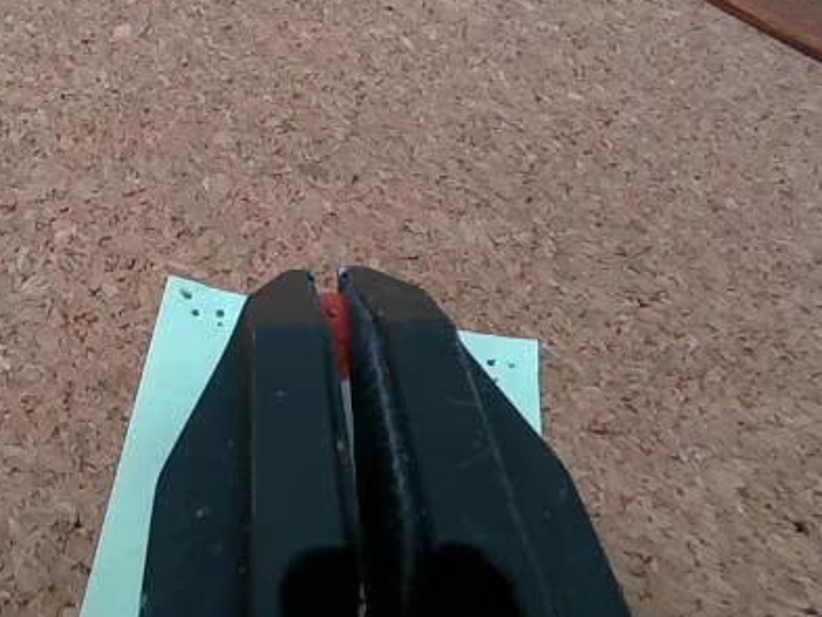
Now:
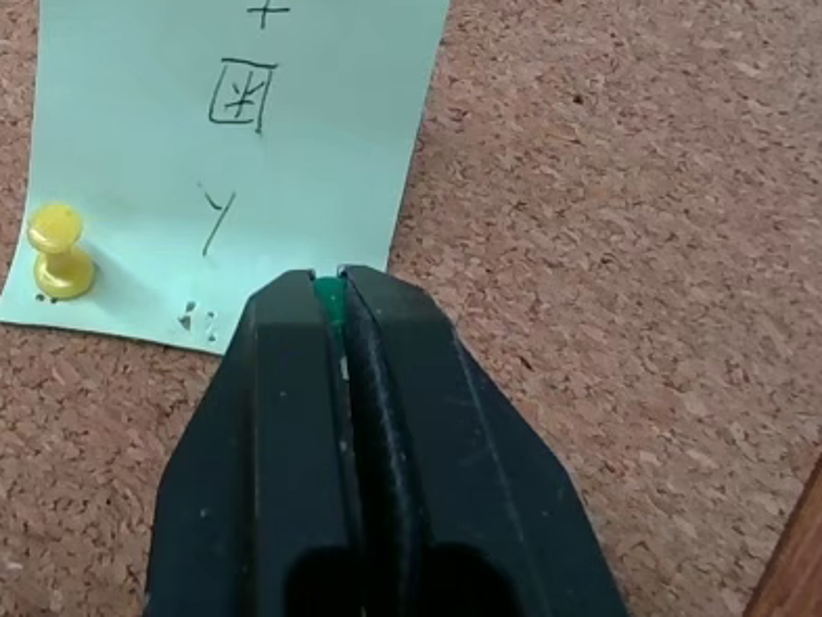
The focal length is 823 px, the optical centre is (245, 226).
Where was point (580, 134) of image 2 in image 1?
[810, 592]
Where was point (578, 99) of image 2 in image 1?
[797, 524]
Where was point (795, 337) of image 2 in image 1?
out of view
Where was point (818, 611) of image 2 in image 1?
out of view
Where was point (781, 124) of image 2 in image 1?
out of view
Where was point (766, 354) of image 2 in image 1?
out of view
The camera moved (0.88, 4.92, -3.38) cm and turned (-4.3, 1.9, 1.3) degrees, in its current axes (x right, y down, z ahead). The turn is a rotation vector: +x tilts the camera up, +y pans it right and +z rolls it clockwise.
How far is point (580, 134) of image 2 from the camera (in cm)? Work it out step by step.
In image 1: (810, 592)
Lens distortion: too large to triangulate
Depth ≈ 13.4 cm
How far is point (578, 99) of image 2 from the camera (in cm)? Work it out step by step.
In image 1: (797, 524)
Lens distortion: small
Without the rotation = (797, 524) rotated by (4.3, -1.9, -1.3) degrees = (752, 439)
Disparity in y = 439 - 99 = 340 px
Pixels from centre = 439 - 226 = 213 px
Depth = (focal length × move down - pixels from centre × move ahead) / disparity = (823 × 4.92 - 213 × (-3.38)) / 340 = (4049.16 - (-719.94)) / 340 = 4769.1 / 340 = 14.0 cm
